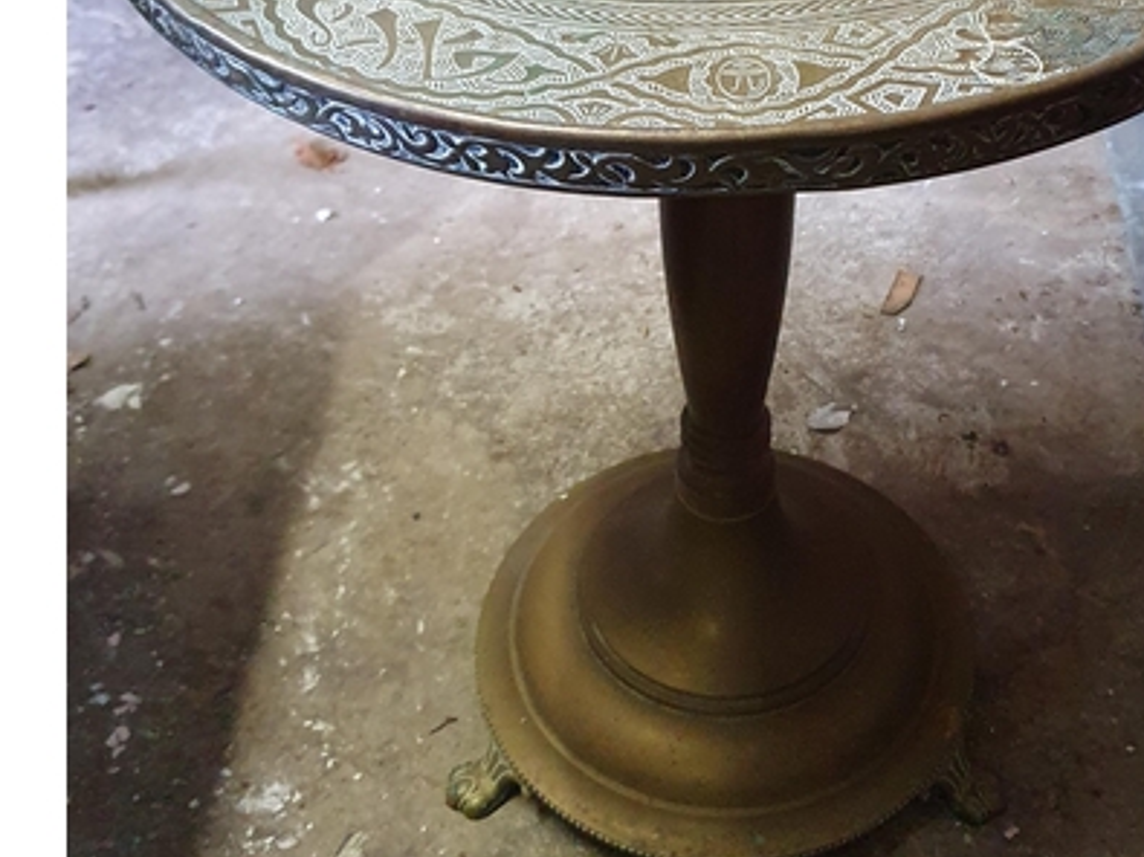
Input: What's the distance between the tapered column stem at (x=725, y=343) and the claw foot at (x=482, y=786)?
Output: approx 0.31 m
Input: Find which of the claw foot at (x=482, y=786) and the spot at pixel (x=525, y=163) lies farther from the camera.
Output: Looks like the claw foot at (x=482, y=786).
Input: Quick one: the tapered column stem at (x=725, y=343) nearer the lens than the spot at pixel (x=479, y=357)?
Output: Yep
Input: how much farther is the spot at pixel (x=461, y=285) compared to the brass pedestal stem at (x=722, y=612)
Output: Around 0.35 m, I think.
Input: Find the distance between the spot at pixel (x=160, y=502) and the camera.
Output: It's about 1.48 m away.
